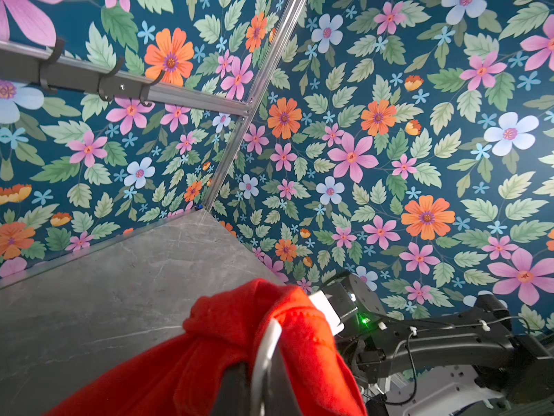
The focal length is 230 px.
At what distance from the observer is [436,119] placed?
0.620 meters

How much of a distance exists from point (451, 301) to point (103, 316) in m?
0.904

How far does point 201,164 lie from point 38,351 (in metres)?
0.580

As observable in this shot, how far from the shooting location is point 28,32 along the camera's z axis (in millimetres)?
272

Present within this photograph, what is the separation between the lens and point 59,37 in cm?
29.9

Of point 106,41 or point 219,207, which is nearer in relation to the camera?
point 106,41

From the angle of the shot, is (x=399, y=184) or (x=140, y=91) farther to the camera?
(x=399, y=184)

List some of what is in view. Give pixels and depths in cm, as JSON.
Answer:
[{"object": "cloth", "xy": [226, 360], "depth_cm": 8.0}]

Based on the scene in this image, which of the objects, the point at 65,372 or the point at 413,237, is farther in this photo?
the point at 413,237

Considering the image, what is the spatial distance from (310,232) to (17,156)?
746mm

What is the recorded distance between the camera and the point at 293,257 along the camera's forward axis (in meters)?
0.887

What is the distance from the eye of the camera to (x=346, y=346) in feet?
1.051

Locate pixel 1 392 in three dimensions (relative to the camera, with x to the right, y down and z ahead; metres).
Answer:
(-0.414, 0.260, 0.309)

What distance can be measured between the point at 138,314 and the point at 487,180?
881 millimetres

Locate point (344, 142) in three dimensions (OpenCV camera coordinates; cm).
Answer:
(20.0, -18.5, 71.8)

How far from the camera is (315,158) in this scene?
76.5cm

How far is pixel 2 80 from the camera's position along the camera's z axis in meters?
0.279

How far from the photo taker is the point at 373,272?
2.573ft
